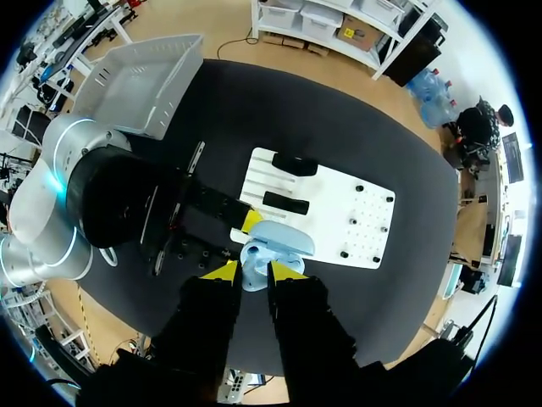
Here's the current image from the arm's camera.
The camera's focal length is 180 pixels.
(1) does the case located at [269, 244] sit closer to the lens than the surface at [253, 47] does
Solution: Yes
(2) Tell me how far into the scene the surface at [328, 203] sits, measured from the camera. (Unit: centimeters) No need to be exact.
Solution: The surface at [328, 203] sits about 29 centimeters away.
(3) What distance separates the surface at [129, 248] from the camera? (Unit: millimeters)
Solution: I'd say 283 millimeters.
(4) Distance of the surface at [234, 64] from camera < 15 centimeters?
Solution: No
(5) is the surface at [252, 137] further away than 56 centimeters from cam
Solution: No
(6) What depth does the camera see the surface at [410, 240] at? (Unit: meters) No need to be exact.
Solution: 0.29 meters.
